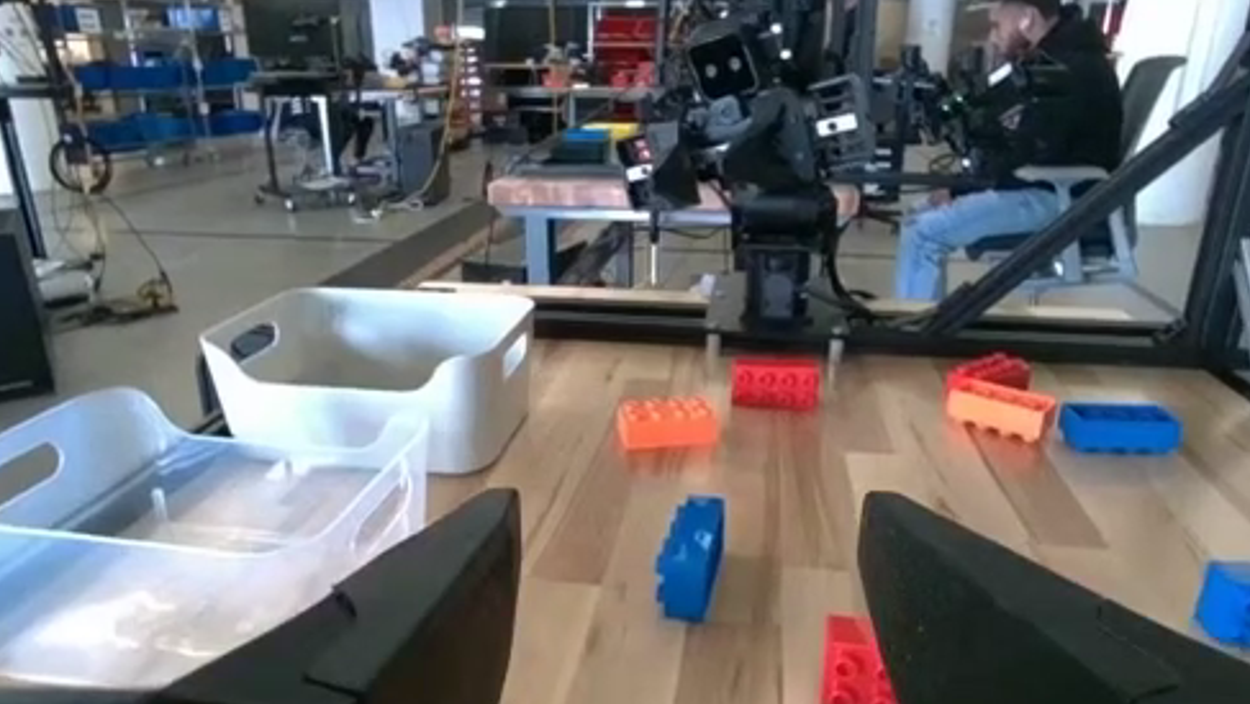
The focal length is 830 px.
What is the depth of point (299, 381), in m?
0.614
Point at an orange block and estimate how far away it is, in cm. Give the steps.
Pixel: (1010, 409)
Edges: (951, 393), (1051, 423)
Size in pixels = sqrt((1051 - 951)**2 + (423 - 393)**2) = 104 px
Physical size ~ 6.7 cm
Depth = focal length * physical size / size in pixels = 830 * 6.7 / 104 = 53.5 cm
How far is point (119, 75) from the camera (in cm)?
414.3
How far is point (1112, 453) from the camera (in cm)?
53.7
